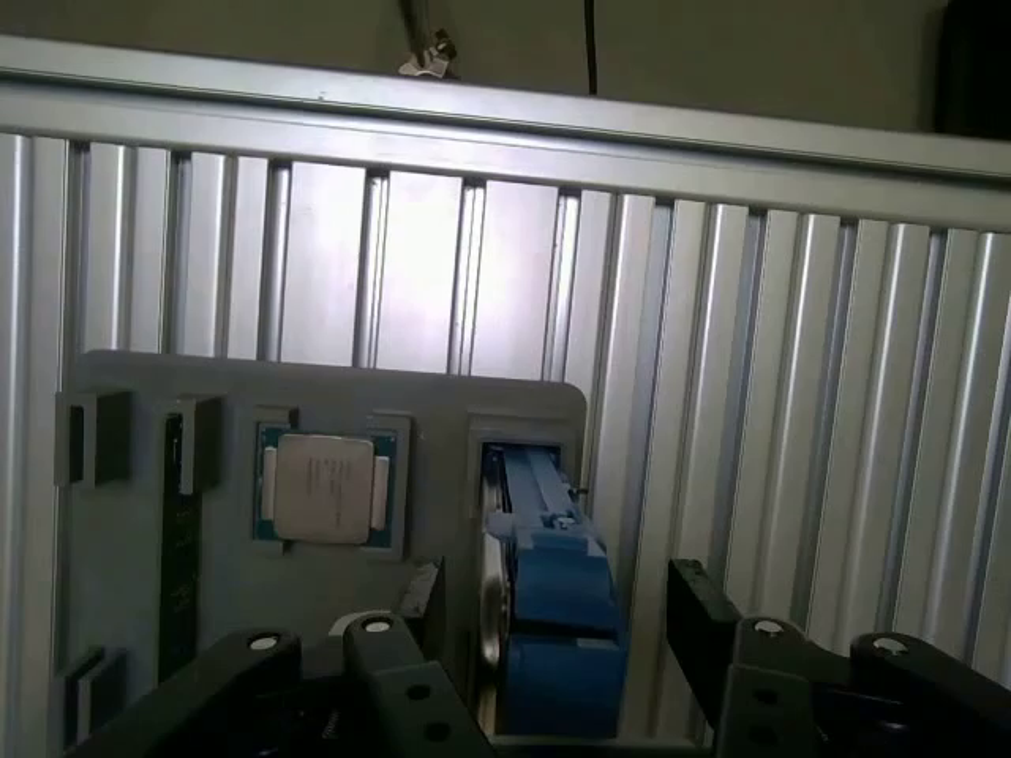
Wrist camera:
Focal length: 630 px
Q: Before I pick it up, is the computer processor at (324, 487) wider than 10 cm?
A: no
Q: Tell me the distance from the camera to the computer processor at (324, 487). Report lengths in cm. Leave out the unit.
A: 23.8
